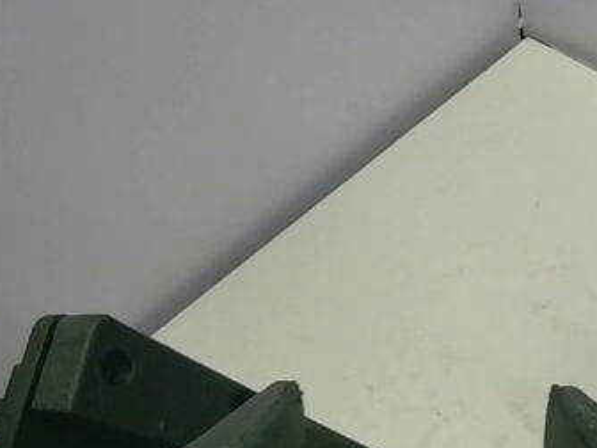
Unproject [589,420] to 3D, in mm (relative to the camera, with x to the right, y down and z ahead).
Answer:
(43, 29, 108)

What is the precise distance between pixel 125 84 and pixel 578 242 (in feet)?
1.455

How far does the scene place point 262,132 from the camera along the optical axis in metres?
0.813

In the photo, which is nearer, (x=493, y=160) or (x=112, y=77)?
(x=112, y=77)

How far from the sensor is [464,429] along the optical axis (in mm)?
654

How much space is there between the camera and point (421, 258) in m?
0.789

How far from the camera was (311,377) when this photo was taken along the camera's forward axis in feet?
2.434

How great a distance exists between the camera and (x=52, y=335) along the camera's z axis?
0.176 metres

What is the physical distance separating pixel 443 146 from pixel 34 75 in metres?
0.431

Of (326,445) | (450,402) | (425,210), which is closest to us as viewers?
(326,445)

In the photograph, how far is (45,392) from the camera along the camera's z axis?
16.7 centimetres

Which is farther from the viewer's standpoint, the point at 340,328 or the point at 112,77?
the point at 340,328

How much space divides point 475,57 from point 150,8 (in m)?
0.425

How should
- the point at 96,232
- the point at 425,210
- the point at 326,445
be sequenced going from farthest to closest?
1. the point at 425,210
2. the point at 96,232
3. the point at 326,445

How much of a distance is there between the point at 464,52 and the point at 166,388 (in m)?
0.820

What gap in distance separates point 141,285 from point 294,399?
70.7 centimetres

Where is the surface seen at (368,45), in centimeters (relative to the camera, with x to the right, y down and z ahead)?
(7.8, -18.8, 83.6)

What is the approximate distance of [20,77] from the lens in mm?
652

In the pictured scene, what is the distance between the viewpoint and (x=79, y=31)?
0.660 metres

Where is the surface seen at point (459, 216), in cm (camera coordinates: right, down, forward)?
(17.2, -0.9, 81.0)

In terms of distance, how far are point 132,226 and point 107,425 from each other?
0.624 meters

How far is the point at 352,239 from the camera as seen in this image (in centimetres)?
83.5
